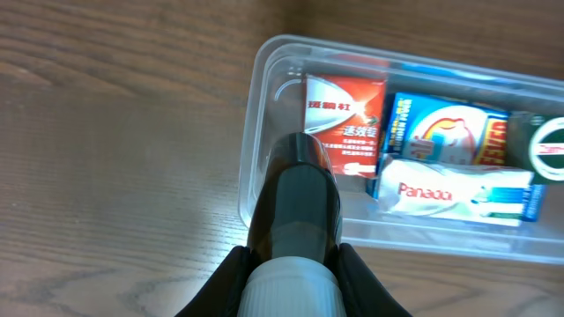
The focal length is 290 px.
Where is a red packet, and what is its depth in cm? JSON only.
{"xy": [344, 98], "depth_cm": 24.4}
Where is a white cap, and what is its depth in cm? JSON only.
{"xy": [293, 290], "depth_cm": 6.7}
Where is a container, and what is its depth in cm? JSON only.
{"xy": [293, 56], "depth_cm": 27.3}
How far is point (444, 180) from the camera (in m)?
0.24
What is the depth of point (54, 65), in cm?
25.9
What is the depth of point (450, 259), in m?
0.33
